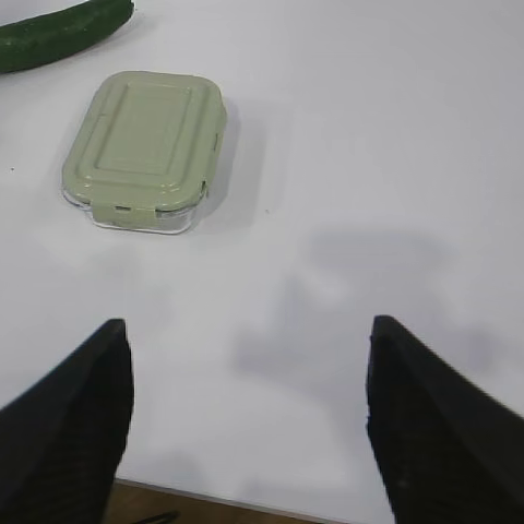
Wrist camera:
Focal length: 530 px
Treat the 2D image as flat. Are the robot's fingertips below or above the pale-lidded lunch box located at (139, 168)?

In the 2D image, the robot's fingertips are below the pale-lidded lunch box located at (139, 168).

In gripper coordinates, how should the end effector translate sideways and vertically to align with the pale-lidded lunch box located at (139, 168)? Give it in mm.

Move the gripper 72 millimeters left and 36 millimeters down.

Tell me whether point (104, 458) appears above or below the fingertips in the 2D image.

Point (104, 458) appears below the fingertips in the 2D image.

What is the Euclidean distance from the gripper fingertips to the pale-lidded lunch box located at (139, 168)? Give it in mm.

Around 281 millimeters, I'd say.

